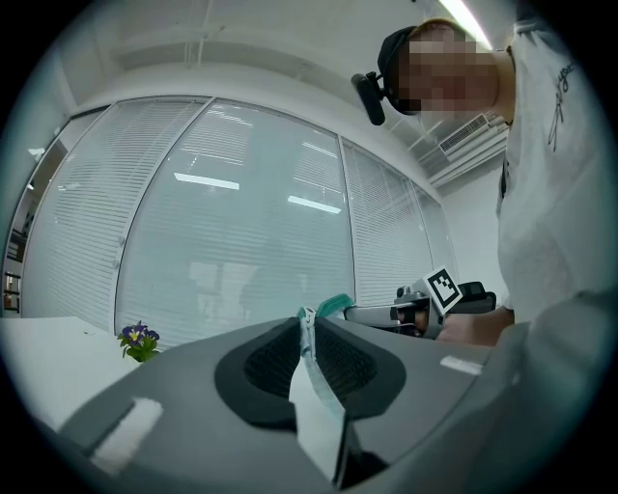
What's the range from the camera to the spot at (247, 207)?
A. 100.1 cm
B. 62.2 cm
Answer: B
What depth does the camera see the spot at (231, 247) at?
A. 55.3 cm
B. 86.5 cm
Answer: A
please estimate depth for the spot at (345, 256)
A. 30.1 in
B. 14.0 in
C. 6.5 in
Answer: A
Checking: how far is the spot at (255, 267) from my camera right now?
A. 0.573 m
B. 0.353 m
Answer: A
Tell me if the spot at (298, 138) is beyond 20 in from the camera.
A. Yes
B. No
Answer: A
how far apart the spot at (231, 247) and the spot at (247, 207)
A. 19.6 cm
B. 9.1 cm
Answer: A
